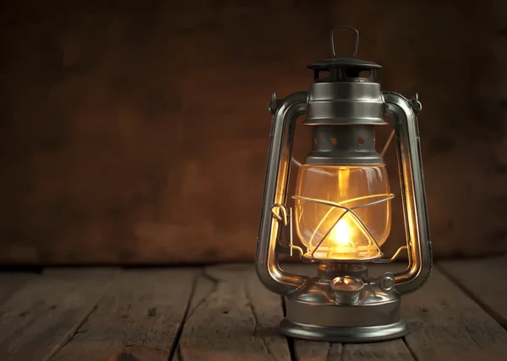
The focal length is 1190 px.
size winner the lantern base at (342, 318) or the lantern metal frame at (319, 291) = The lantern metal frame
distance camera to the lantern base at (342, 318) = 978mm
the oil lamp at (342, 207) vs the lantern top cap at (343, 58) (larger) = The oil lamp
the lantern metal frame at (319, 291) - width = 142mm
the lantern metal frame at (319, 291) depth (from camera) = 993mm
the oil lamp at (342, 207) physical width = 136mm
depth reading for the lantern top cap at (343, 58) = 987mm
